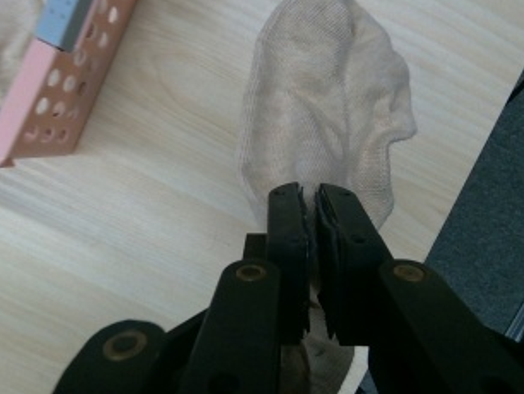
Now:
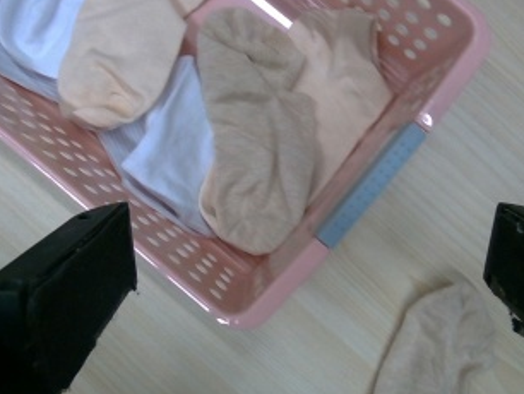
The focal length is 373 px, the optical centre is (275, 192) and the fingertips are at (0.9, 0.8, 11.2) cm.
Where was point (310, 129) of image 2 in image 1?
out of view
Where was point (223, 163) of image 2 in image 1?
out of view
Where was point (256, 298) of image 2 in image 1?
out of view
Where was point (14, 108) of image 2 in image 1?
out of view
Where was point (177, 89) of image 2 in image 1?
out of view
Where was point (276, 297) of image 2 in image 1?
[11, 123]
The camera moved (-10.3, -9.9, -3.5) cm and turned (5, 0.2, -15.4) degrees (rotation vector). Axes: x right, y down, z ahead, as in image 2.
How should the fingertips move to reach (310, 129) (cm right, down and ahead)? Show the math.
Match in image 1: out of view, so can't triangulate
Depth by eye ≈ 26.3 cm
Right of the camera = (x - centre x) * depth / focal length = (310 - 275) * 26.3 / 373 = 2.5 cm
Down from the camera = (y - centre y) * depth / focal length = (129 - 192) * 26.3 / 373 = -4.4 cm
From the fingertips = (right, down, depth) - fingertips = (2.5, -4.4, 26.3) - (0.9, 0.8, 11.2) = (1.6, -5.2, 15.1) cm
If I closed now, would that point be between the fingertips? no
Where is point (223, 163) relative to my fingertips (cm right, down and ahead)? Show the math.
Match in image 1: out of view, so can't triangulate
Depth by eye ≈ 25.3 cm
Right of the camera = (x - centre x) * depth / focal length = (223 - 275) * 25.3 / 373 = -3.5 cm
Down from the camera = (y - centre y) * depth / focal length = (163 - 192) * 25.3 / 373 = -2.0 cm
From the fingertips = (right, down, depth) - fingertips = (-3.5, -2.0, 25.3) - (0.9, 0.8, 11.2) = (-4.4, -2.8, 14.1) cm
If I closed now, would that point be between the fingertips? no
